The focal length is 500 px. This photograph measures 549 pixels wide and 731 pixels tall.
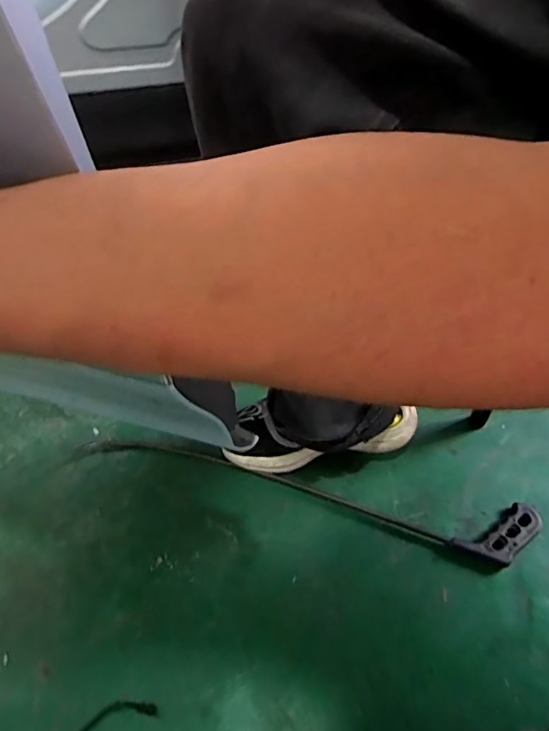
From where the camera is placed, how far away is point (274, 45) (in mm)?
303

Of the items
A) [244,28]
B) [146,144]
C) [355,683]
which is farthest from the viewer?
[146,144]

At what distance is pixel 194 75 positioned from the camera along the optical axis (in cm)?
34.3

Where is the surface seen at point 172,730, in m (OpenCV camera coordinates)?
(-0.106, 0.378, 0.509)

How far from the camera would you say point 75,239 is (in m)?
0.150

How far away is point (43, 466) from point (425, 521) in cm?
55.7

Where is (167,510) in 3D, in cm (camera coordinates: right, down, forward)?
(-14.8, 20.1, 68.8)

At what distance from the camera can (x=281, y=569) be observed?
627 millimetres

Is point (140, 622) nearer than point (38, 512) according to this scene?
Yes

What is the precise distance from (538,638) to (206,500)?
44.6cm

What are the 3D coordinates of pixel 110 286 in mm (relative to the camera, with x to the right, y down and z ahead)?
(-48, -23, 148)

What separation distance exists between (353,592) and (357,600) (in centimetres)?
1.0

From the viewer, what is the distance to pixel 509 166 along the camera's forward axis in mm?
154

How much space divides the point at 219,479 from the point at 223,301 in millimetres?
608

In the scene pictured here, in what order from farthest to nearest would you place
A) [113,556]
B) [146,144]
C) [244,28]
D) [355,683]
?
[146,144] > [113,556] > [355,683] > [244,28]

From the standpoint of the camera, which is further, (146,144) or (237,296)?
(146,144)

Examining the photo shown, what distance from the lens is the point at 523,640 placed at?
57.1 centimetres

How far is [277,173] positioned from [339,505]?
0.595m

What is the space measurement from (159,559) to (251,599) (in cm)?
13.2

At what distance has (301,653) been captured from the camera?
0.576 m

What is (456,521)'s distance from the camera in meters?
0.669

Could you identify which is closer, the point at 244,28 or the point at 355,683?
the point at 244,28

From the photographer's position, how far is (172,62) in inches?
29.95
